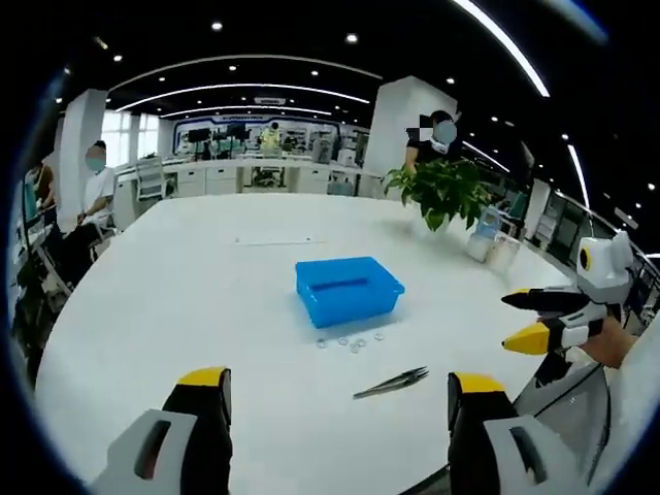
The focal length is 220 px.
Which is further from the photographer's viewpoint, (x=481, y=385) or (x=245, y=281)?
(x=245, y=281)

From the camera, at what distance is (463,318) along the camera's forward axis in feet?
1.359

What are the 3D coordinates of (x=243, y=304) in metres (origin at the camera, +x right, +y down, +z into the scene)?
(-0.171, 0.069, 0.352)

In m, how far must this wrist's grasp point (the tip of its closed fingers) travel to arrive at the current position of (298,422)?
0.160

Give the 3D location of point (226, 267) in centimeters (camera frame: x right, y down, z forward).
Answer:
(-25.5, 0.5, 43.5)

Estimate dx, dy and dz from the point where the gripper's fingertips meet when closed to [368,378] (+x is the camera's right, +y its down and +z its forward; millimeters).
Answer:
(35, 99, 155)

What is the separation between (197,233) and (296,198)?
0.537 m

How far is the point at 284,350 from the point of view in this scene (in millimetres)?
291

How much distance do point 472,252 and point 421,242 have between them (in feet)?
0.701

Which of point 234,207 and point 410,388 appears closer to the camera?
point 410,388

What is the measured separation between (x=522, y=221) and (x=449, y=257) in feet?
5.251

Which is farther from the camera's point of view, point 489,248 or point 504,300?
point 489,248

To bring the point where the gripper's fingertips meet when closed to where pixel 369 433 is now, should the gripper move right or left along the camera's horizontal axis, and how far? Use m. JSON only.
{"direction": "right", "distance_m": 0.030}

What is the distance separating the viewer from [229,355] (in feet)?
0.856

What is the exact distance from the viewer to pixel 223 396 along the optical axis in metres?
0.074

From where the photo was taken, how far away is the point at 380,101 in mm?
2931

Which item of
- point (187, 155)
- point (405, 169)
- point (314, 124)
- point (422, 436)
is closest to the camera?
point (422, 436)

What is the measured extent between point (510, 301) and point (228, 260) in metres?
0.554

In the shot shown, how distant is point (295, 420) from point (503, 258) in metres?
0.778

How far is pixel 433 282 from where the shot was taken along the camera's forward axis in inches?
20.69

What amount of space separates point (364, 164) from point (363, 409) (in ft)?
12.837

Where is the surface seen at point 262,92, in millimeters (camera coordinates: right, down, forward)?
(-1855, -4082, 3662)

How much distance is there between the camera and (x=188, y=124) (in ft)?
12.240

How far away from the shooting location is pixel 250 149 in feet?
14.382

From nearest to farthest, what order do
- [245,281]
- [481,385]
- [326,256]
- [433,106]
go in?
[481,385], [245,281], [326,256], [433,106]

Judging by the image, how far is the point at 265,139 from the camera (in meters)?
4.002

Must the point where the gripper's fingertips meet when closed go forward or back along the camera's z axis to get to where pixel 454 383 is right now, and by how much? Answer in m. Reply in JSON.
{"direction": "back", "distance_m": 0.031}
